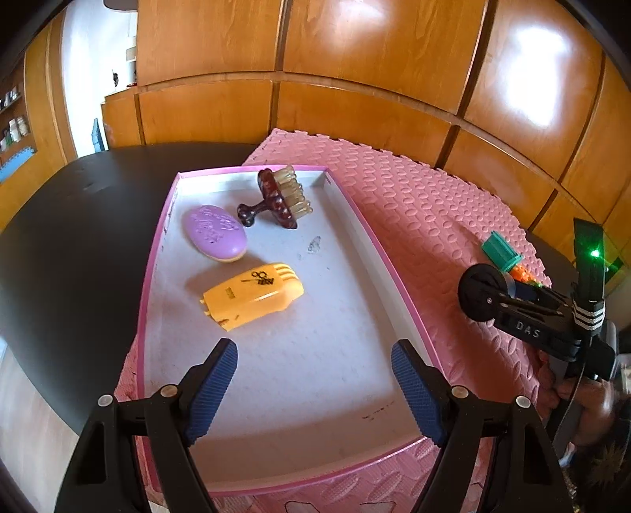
Estimate the camera's range to the brown brush at column 280, row 197. Its depth is about 19.6cm.
Tell me which of the spot at column 332, row 135 and the spot at column 472, row 327 sits nearer to the lens. That's the spot at column 472, row 327.
Is the gap between the camera and the spot at column 464, row 398 smaller than 15cm? yes
Camera distance of the spot at column 342, row 67? Estimated at 33.2cm.
Estimate the camera's range to the spot at column 134, row 122. Around 42.0cm.
Say the depth of the spot at column 194, row 159. That's 39.1cm.
